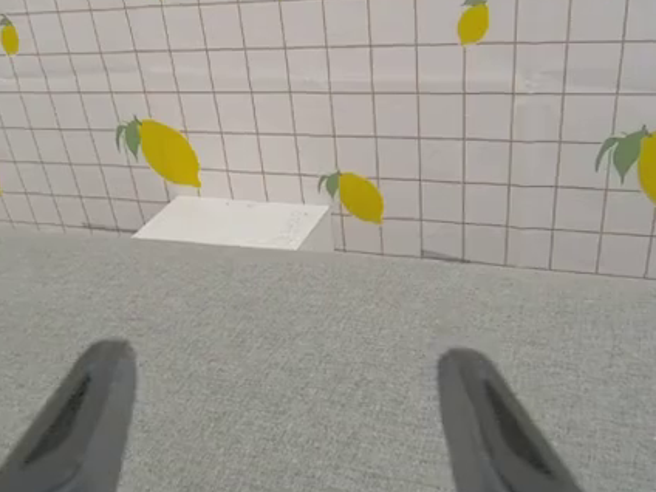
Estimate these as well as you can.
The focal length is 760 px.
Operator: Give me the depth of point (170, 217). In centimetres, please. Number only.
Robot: 95.3
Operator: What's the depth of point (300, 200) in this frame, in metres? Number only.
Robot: 0.944
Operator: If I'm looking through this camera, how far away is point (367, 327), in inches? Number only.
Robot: 12.2
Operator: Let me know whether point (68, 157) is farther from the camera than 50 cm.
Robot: Yes
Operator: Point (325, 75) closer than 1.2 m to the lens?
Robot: Yes
